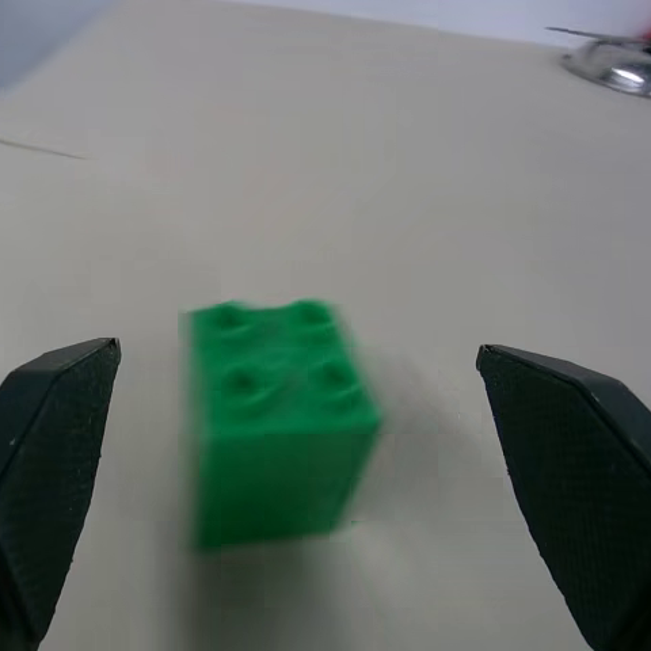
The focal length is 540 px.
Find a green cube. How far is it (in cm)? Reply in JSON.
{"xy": [278, 414], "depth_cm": 9.9}
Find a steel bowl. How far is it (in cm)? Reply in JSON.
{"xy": [640, 71], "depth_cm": 47.6}
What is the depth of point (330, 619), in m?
0.104
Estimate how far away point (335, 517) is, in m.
0.117
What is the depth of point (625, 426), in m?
0.066
